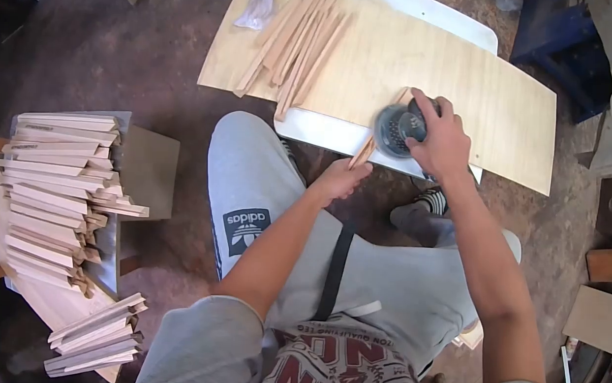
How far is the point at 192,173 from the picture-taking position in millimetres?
1048

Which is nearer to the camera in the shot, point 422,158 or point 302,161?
point 422,158

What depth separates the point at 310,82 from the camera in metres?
0.610

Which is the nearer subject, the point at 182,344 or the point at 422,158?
the point at 182,344

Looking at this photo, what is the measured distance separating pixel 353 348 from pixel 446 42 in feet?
2.387

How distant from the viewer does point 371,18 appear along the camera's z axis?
64.1cm

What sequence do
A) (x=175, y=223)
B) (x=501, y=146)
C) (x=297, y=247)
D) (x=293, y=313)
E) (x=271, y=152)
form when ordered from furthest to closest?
(x=175, y=223) → (x=501, y=146) → (x=271, y=152) → (x=297, y=247) → (x=293, y=313)

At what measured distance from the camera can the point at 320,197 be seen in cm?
52.6

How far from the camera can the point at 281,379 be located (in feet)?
0.864

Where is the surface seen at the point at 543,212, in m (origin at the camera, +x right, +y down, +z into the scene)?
(1.128, 0.086, 1.113)

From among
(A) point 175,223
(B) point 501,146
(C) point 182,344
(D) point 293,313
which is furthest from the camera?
(A) point 175,223

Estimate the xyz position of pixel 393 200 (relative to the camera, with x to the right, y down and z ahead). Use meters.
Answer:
(0.311, 0.033, 1.049)

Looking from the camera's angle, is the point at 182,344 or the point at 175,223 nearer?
the point at 182,344

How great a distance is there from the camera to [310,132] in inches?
24.53

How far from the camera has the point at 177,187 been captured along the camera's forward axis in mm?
1051

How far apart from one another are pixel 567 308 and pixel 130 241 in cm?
217.5

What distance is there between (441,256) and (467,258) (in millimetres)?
152

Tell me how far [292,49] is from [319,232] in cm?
38.4

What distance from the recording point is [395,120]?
1.784ft

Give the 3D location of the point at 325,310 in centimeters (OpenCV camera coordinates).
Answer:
(2.8, 18.1, 43.7)

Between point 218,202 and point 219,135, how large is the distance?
0.410 feet

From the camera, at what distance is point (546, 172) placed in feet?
2.141

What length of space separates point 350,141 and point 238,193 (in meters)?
0.261
